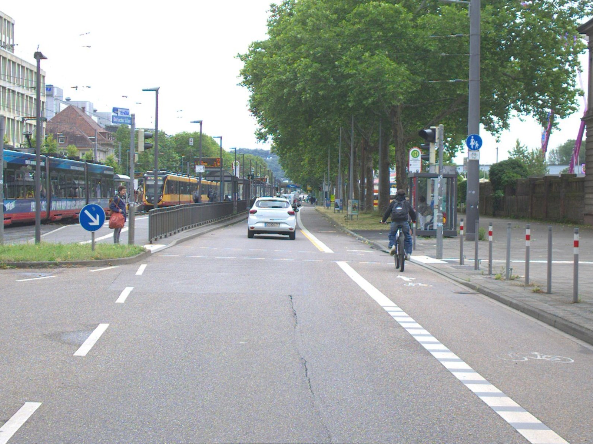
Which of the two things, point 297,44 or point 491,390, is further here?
point 297,44

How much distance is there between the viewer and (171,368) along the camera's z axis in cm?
1170

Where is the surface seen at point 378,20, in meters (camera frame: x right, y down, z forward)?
(3.95, -9.62, 60.98)

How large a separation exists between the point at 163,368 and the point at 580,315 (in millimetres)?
7718

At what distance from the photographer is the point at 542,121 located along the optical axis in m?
74.8

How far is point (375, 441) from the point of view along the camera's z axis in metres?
8.46

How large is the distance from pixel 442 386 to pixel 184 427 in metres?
3.21

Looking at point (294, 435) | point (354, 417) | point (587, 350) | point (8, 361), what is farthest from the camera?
point (587, 350)

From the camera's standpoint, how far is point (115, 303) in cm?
1831

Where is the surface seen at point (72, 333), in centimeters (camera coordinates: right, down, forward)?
(-254, 126, 1438)

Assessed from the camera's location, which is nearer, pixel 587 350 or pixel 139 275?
pixel 587 350

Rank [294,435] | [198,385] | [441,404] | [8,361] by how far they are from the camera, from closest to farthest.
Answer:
[294,435] → [441,404] → [198,385] → [8,361]

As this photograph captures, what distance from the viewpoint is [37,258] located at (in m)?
25.2

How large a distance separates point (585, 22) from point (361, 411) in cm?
5792

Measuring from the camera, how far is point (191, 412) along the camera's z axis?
30.4 feet

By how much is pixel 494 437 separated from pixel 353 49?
55.1 m

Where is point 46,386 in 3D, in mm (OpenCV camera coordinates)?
(-2043, 1336, 10335)

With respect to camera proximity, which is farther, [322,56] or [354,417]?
[322,56]

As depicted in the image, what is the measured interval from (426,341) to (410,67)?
147 feet

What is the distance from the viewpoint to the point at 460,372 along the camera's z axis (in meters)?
12.1

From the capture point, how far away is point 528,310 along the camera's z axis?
62.5ft

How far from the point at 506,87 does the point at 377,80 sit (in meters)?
7.91

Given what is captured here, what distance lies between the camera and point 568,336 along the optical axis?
623 inches
